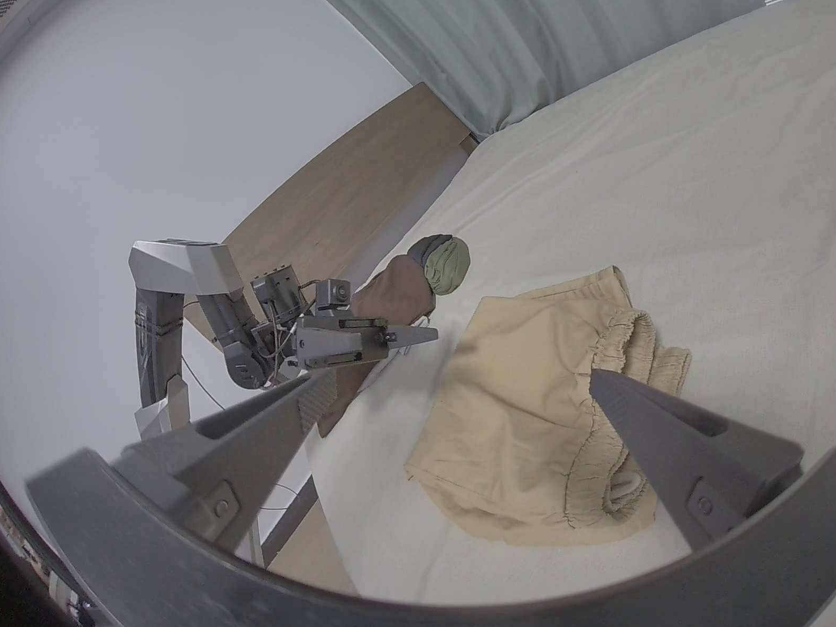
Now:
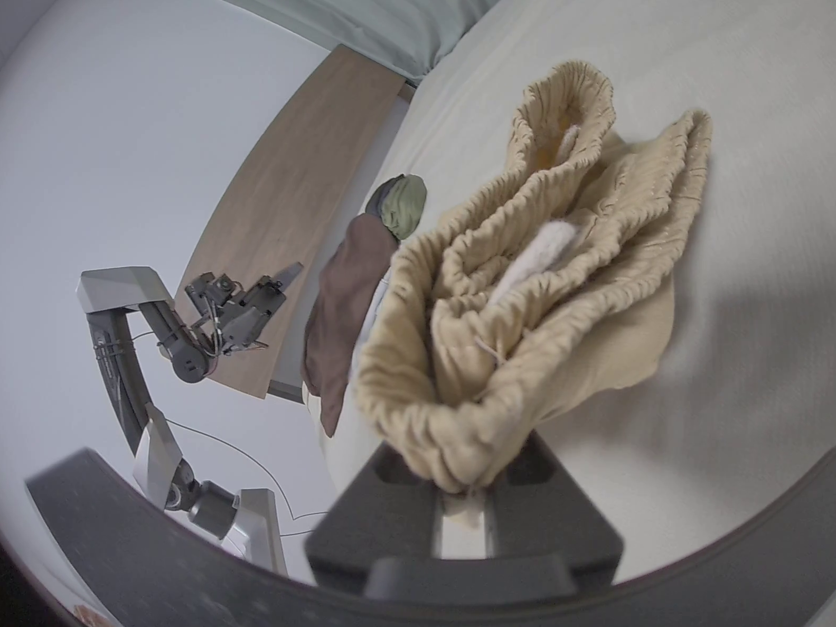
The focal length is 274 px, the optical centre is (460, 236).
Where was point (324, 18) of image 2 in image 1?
[415, 55]
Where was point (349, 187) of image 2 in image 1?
[393, 217]
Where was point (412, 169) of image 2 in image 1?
[460, 233]
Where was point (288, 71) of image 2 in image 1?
[369, 92]
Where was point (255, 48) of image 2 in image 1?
[346, 60]
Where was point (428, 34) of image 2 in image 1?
[503, 100]
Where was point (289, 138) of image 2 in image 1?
[354, 156]
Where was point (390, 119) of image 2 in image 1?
[446, 165]
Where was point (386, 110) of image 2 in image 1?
[446, 156]
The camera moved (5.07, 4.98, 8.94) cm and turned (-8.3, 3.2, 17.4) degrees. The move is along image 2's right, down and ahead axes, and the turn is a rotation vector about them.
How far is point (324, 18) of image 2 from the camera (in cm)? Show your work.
Match in image 1: (415, 55)
Lens distortion: too large to triangulate
Depth ≈ 100.4 cm
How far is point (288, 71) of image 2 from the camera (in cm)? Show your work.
Match in image 1: (369, 92)
Lens distortion: too large to triangulate
Depth ≈ 101.5 cm
